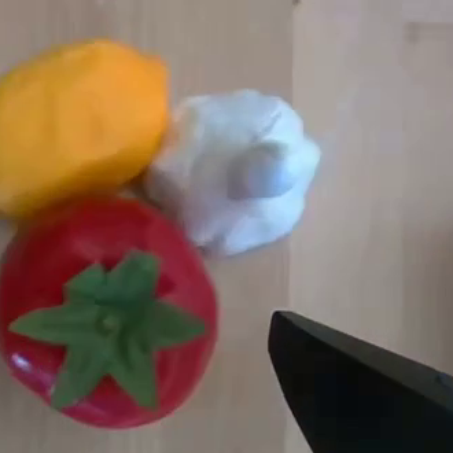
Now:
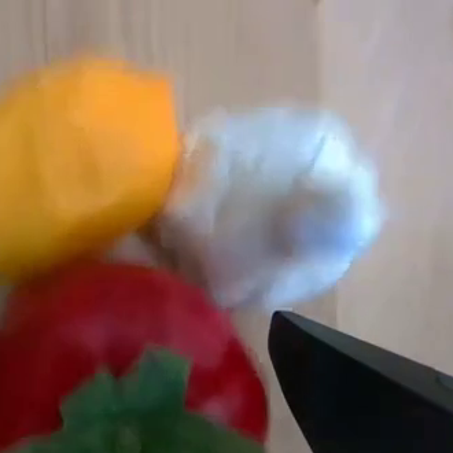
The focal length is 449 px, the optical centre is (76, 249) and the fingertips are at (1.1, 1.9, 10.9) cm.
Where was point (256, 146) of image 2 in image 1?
[226, 115]
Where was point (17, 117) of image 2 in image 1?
[41, 78]
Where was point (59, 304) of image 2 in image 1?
[65, 220]
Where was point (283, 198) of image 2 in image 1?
[241, 155]
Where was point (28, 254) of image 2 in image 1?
[44, 188]
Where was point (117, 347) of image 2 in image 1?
[108, 252]
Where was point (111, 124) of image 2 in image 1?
[115, 91]
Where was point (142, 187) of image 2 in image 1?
[136, 144]
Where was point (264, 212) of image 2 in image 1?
[226, 167]
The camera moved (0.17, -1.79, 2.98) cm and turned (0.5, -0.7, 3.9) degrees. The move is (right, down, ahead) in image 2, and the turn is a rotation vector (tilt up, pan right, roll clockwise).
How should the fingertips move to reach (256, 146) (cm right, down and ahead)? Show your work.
Match in image 1: (226, 115)
Lens distortion: small
Corrected for the turn = (226, 115) rotated by (-0.5, 0.7, -3.9) degrees = (222, 109)
Shift in y = 109 − 146 = -37 px
Pixels from centre = 109 − 249 = -140 px
Depth = (focal length × move down − pixels from centre × move ahead) / shift = (449 × (-1.79) − (-140) × 2.98) / (-37) = (-803.71 − (-417.2)) / (-37) = -386.51 / (-37) = 10.4 cm
Right of the camera = (x − centre x) × depth / focal length = (256 − 76) × 10.4 / 449 = 4.2 cm
Down from the camera = (y − centre y) × depth / focal length = (146 − 249) × 10.4 / 449 = -2.4 cm
From the fingertips = (right, down, depth) − fingertips = (4.2, -2.4, 10.4) − (1.1, 1.9, 10.9) = (3.1, -4.3, -0.5) cm
Between the fingers? no
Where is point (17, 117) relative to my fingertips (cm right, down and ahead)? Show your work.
Match in image 1: (41, 78)
Lens distortion: small
Corrected for the turn = (41, 78) rotated by (-0.5, 0.7, -3.9) degrees = (35, 85)
Shift in y = 85 − 117 = -32 px
Pixels from centre = 85 − 249 = -164 px
Depth = (focal length × move down − pixels from centre × move ahead) / shift = (449 × (-1.79) − (-164) × 2.98) / (-32) = (-803.71 − (-488.72)) / (-32) = -314.99 / (-32) = 9.8 cm
Right of the camera = (x − centre x) × depth / focal length = (17 − 76) × 9.8 / 449 = -1.3 cm
Down from the camera = (y − centre y) × depth / focal length = (117 − 249) × 9.8 / 449 = -2.9 cm
From the fingertips = (right, down, depth) − fingertips = (-1.3, -2.9, 9.8) − (1.1, 1.9, 10.9) = (-2.4, -4.8, -1.1) cm
Between the fingers? no
